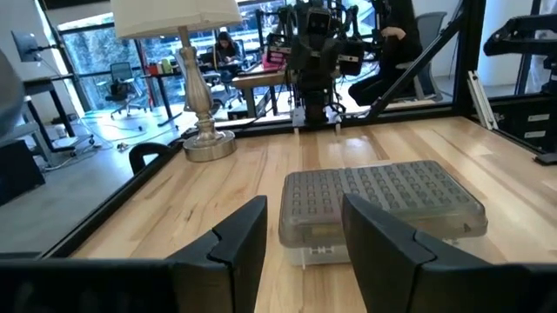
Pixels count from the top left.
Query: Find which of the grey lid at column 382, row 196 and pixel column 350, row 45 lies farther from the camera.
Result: pixel column 350, row 45
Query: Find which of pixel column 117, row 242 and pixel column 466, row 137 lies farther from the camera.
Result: pixel column 466, row 137
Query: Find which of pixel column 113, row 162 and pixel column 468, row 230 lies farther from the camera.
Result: pixel column 113, row 162
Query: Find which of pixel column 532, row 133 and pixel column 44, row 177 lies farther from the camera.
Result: pixel column 44, row 177
